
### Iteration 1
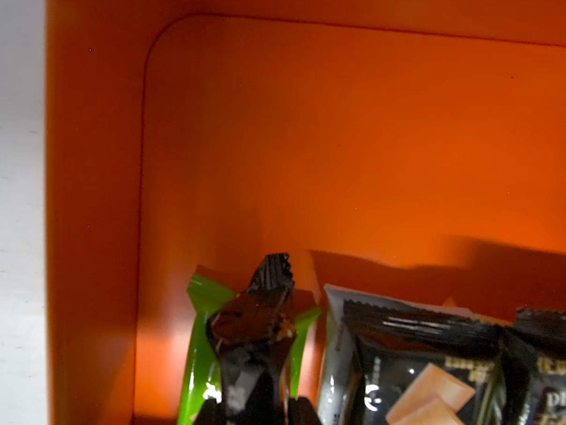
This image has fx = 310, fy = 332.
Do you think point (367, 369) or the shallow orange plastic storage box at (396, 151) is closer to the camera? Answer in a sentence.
Of point (367, 369) and the shallow orange plastic storage box at (396, 151), the camera is closer to point (367, 369).


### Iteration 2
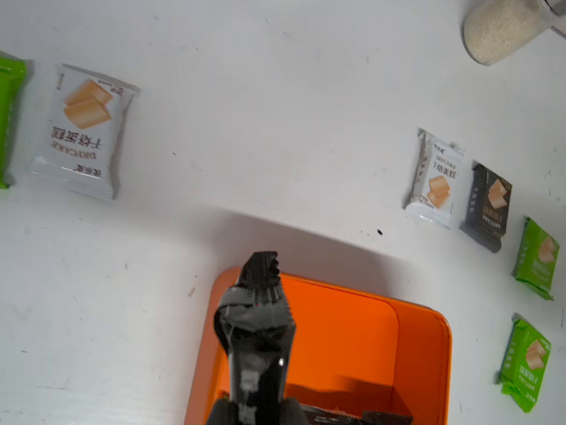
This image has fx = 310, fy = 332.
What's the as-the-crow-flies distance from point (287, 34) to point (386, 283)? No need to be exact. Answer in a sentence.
Measured point to point, point (287, 34) and point (386, 283) are 24 centimeters apart.

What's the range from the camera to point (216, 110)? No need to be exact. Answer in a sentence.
The distance from the camera to point (216, 110) comes out to 26 centimeters.

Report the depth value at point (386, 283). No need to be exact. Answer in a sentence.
From where the picture was taken, point (386, 283) is about 31 centimeters away.

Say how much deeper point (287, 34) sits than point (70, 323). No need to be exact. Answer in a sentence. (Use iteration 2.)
The difference in camera distance, point (287, 34) minus point (70, 323), is 11 centimeters.

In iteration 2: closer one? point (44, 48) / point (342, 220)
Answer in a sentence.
Of point (44, 48) and point (342, 220), nearest the camera position is point (44, 48).

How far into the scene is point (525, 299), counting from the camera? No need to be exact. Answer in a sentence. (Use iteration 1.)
The distance from the camera to point (525, 299) is 13 centimeters.

